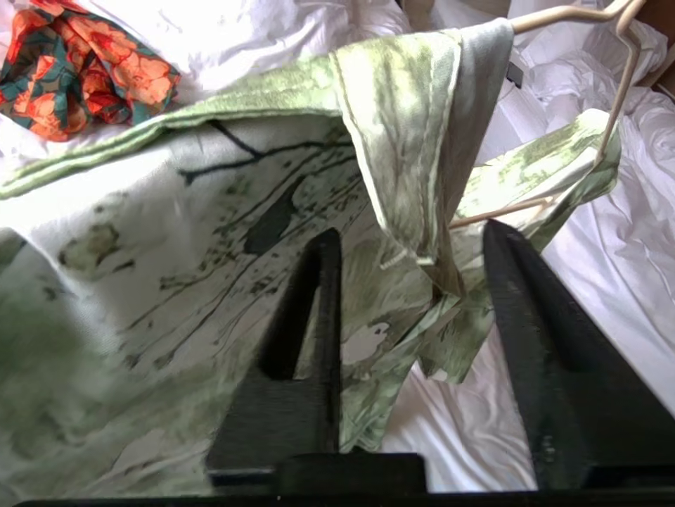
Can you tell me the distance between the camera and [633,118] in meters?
1.63

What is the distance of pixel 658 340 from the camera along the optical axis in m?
1.08

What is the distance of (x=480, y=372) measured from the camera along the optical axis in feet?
2.59

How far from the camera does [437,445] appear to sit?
0.68 m

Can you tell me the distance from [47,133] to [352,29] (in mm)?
648

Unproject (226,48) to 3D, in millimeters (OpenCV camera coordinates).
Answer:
(-199, -373, 845)

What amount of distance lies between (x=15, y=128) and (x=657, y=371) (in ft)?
4.67

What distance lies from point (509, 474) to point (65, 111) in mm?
897

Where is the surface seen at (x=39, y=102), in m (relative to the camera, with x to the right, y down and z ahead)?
(-0.448, -0.228, 0.720)

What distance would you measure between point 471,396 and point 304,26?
2.501 feet

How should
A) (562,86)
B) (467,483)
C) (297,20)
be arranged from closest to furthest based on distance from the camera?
(467,483), (297,20), (562,86)

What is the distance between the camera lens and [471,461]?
68.3 centimetres

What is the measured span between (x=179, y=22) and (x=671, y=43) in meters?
2.34

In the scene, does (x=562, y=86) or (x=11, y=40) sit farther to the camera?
(x=562, y=86)

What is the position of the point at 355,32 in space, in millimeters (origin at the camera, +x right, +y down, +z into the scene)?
(43, -503, 1033)

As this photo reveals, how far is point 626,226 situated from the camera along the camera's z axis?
4.091ft

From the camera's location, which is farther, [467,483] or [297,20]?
[297,20]

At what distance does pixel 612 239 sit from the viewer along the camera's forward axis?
1.21 m

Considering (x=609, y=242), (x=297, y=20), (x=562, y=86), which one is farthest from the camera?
(x=562, y=86)

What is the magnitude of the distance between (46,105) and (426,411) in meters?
0.75

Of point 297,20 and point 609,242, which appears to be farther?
point 609,242

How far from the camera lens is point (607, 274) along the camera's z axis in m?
1.17

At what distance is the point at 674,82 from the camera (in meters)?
2.13
